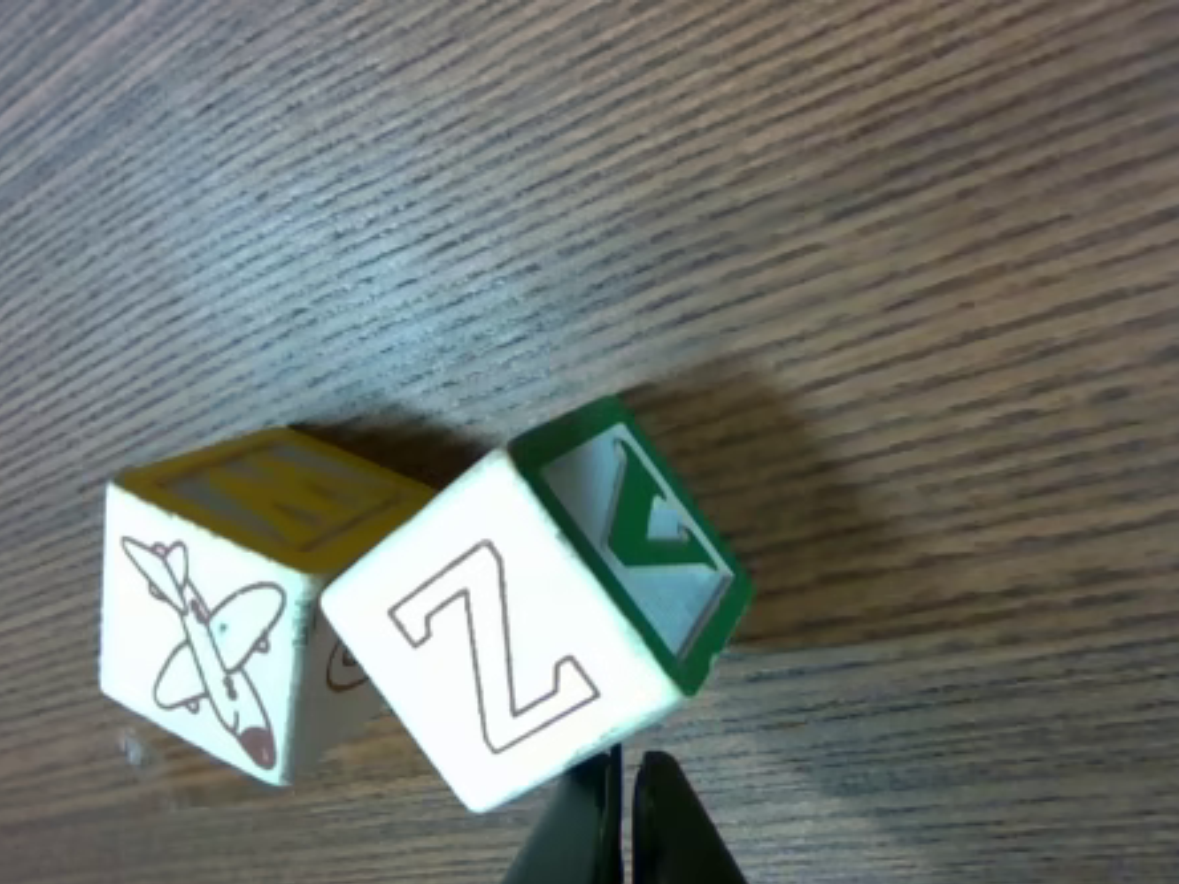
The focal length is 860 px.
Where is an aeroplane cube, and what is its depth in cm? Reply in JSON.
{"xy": [242, 518], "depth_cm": 9.8}
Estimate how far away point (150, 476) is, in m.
0.100
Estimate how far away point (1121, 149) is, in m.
0.081
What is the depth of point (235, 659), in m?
0.098
